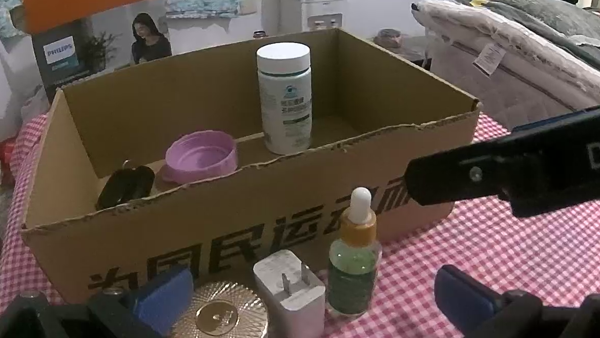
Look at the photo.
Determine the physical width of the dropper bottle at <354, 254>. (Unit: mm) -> 30 mm
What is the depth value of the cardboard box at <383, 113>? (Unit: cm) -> 37.8 cm
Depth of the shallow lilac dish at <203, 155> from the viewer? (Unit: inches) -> 15.6 in
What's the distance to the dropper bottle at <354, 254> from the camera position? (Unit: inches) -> 8.5 in
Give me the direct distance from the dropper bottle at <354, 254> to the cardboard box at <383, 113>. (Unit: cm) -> 20.0 cm
